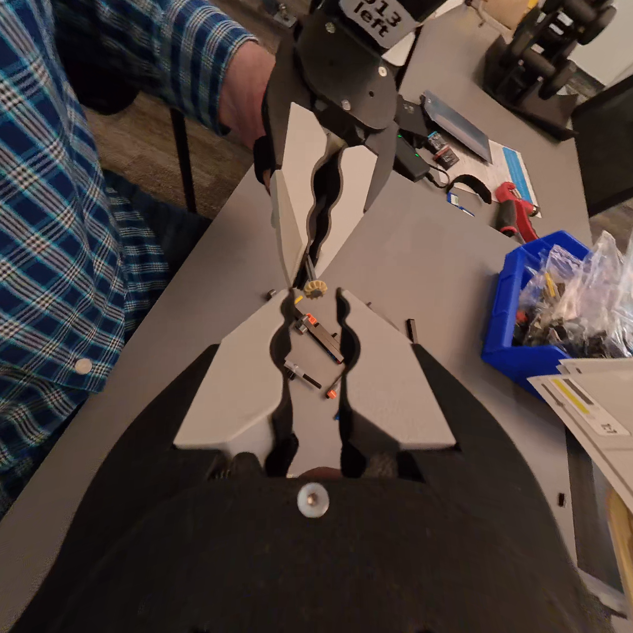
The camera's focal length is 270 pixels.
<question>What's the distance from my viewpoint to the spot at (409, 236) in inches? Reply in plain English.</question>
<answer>The range from the camera to the spot at (409, 236) is 17.1 inches.</answer>
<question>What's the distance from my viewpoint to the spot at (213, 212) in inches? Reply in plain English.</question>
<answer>The range from the camera to the spot at (213, 212) is 44.1 inches.</answer>
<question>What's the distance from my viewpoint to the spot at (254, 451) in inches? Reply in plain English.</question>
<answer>The range from the camera to the spot at (254, 451) is 2.7 inches.</answer>
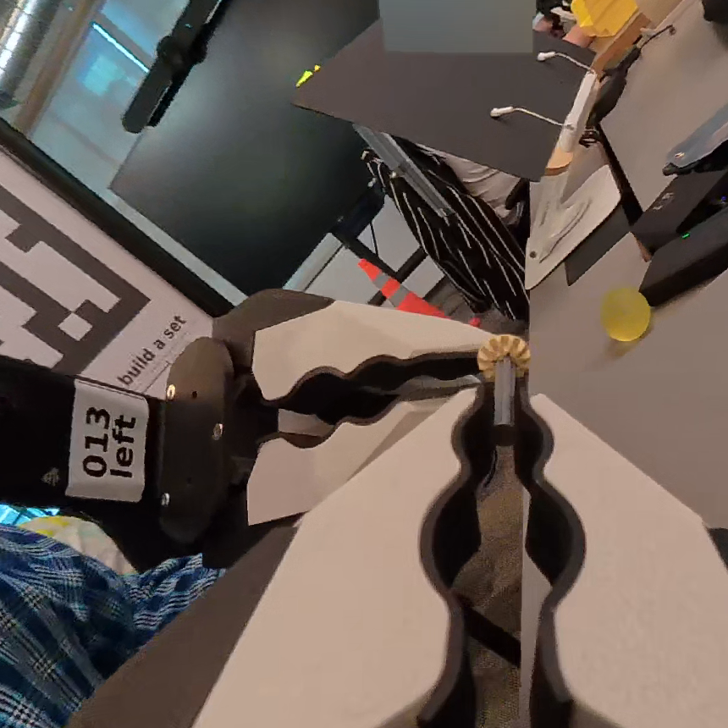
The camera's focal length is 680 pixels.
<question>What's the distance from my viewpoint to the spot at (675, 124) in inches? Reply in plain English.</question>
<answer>The range from the camera to the spot at (675, 124) is 33.8 inches.</answer>
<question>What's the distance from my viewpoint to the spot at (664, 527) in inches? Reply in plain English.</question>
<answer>The range from the camera to the spot at (664, 527) is 3.4 inches.</answer>
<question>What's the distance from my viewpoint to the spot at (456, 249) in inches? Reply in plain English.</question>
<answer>The range from the camera to the spot at (456, 249) is 81.8 inches.</answer>
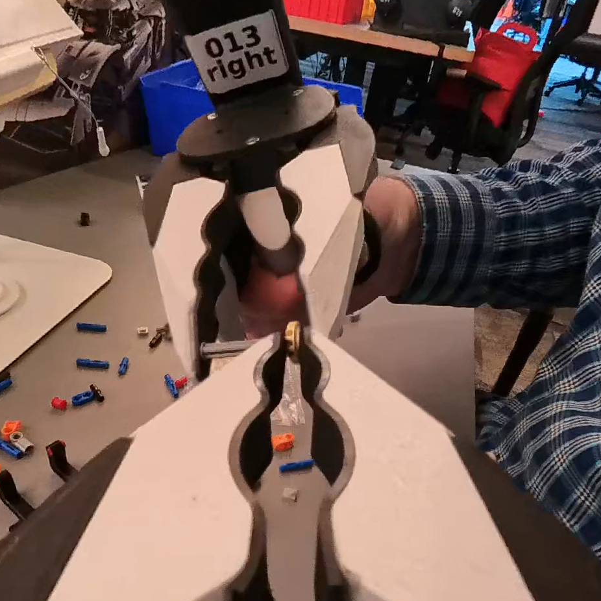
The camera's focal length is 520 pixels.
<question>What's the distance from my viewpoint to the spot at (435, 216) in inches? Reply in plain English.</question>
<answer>The range from the camera to the spot at (435, 216) is 13.7 inches.</answer>
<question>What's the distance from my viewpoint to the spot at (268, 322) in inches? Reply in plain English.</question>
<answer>The range from the camera to the spot at (268, 322) is 9.7 inches.</answer>
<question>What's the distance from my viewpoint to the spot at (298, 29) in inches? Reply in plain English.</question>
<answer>The range from the camera to the spot at (298, 29) is 75.1 inches.</answer>
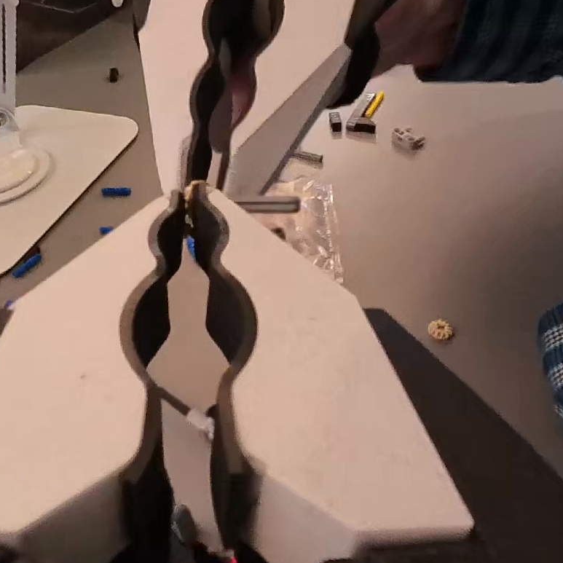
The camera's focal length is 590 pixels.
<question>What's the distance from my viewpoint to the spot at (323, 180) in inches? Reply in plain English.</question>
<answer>The range from the camera to the spot at (323, 180) is 17.8 inches.</answer>
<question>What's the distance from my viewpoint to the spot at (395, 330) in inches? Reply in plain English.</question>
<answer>The range from the camera to the spot at (395, 330) is 3.8 inches.</answer>
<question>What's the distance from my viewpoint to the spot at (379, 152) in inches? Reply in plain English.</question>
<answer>The range from the camera to the spot at (379, 152) is 18.6 inches.</answer>
